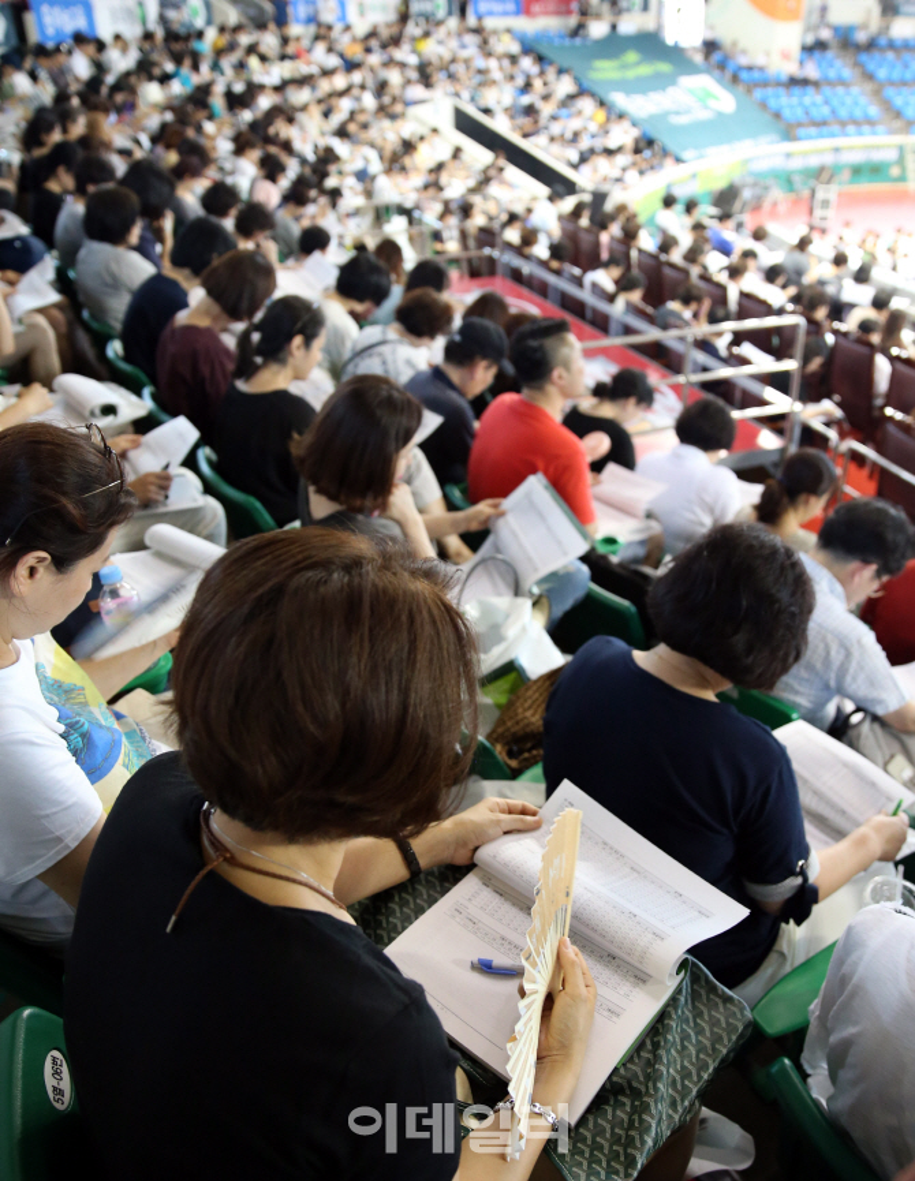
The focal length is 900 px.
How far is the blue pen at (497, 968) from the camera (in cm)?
103.4
